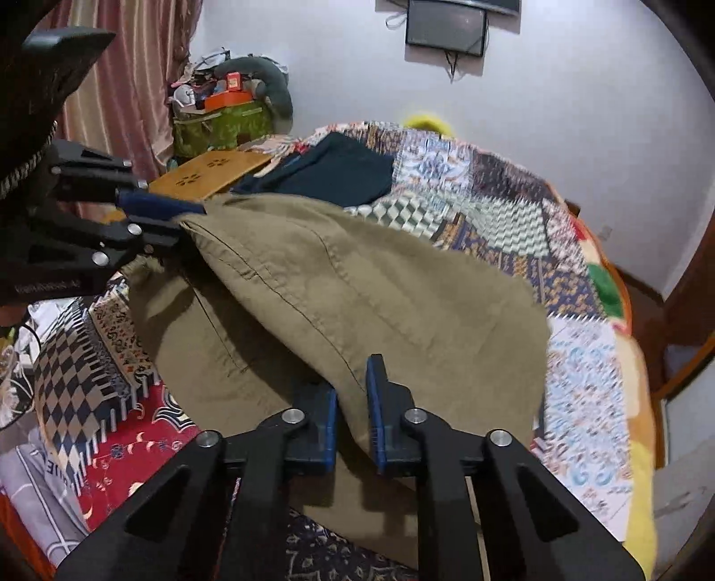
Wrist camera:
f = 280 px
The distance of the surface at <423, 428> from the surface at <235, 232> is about 13.0 cm.
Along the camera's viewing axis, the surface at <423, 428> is 7.4 cm out.
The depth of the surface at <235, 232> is 13.9 cm.
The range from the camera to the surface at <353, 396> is 10.9 cm.
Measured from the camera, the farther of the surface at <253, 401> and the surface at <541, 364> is the surface at <541, 364>.
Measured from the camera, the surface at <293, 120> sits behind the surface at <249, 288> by 137.8 cm.
